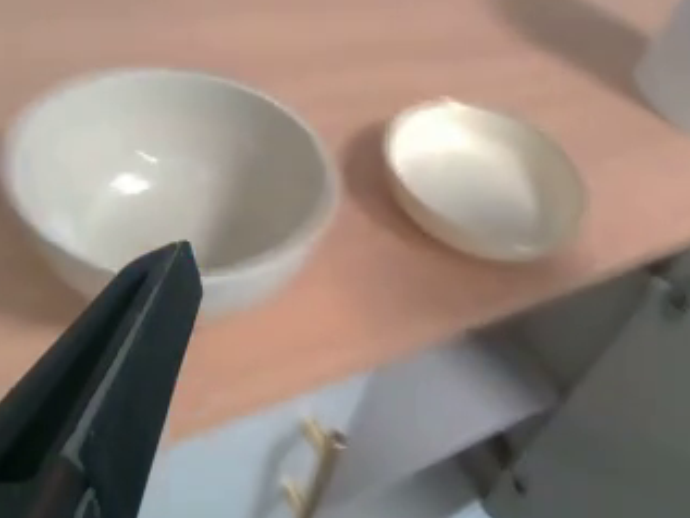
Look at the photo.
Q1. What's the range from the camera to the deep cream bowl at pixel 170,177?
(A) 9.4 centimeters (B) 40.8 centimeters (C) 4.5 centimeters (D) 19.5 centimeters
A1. B

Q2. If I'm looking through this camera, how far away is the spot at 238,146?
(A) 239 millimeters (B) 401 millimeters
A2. B

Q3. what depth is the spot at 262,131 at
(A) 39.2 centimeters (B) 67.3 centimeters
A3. A

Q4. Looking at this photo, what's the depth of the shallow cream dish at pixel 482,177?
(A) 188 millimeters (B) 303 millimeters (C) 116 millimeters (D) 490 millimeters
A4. D

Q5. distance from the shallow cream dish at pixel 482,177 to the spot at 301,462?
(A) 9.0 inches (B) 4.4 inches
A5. A

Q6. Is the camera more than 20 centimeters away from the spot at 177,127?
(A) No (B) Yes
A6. B

